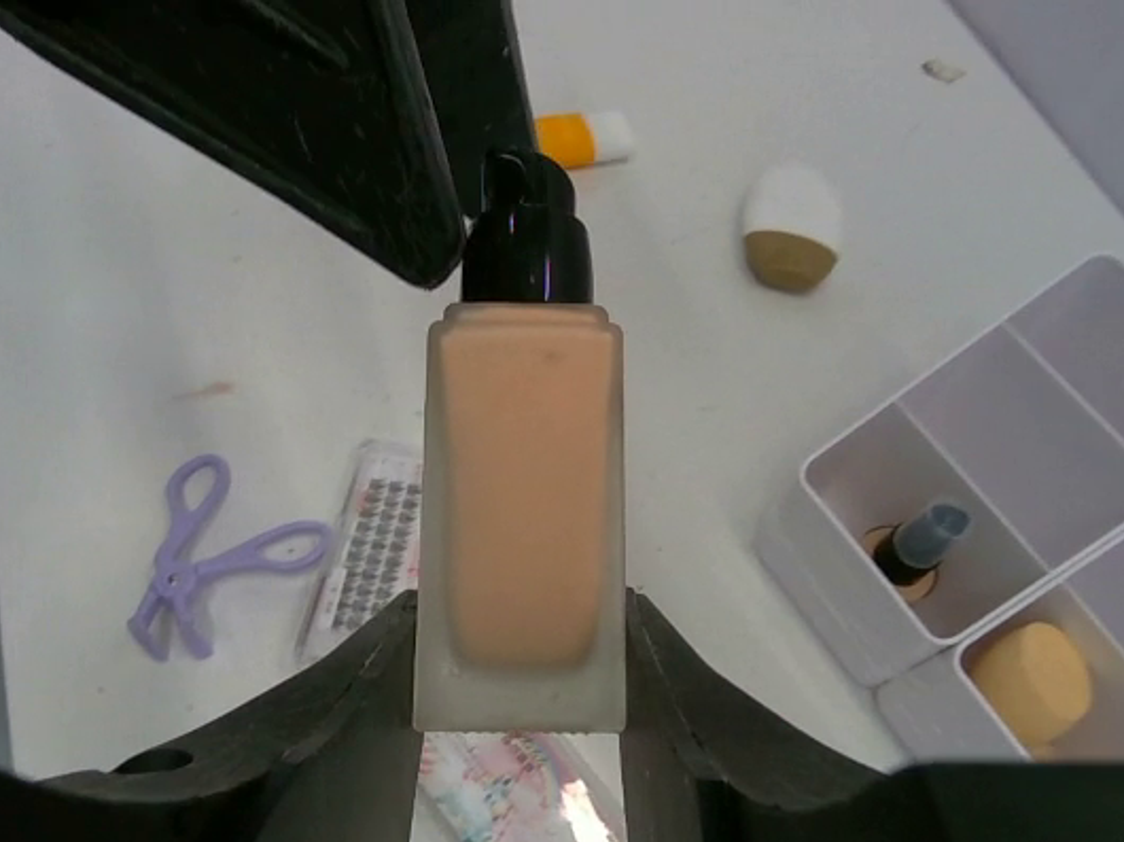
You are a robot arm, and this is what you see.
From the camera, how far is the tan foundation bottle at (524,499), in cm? ~12.4 centimetres
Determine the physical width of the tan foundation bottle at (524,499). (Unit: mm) ~30 millimetres
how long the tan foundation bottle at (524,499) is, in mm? ~96 millimetres
